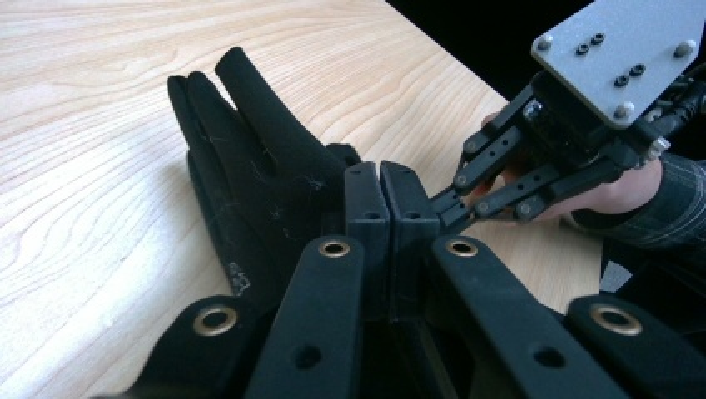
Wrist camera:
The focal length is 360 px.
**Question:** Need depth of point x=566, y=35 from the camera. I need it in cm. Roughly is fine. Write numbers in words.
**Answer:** sixteen centimetres

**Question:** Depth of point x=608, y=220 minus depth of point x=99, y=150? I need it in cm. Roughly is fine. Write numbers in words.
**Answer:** seven centimetres

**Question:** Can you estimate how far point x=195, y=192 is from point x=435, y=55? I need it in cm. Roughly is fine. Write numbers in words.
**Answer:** thirty-four centimetres

